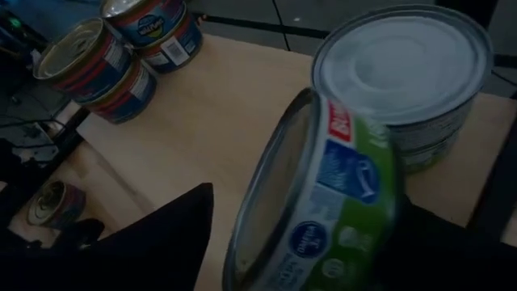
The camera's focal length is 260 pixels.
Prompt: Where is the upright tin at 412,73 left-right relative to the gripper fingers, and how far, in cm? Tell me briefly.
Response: Approximately 6.8 centimetres to the right.

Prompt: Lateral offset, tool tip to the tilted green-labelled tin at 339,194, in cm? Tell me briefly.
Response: 1.1 centimetres to the right.

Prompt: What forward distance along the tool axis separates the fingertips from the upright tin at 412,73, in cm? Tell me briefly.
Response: It's 4.3 centimetres.

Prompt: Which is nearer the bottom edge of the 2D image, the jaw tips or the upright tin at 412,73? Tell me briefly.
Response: The jaw tips are nearer the bottom of the 2D image than the upright tin at 412,73.

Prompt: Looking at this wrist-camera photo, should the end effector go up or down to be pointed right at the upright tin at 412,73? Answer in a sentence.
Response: Shift up, then it points at the upright tin at 412,73.

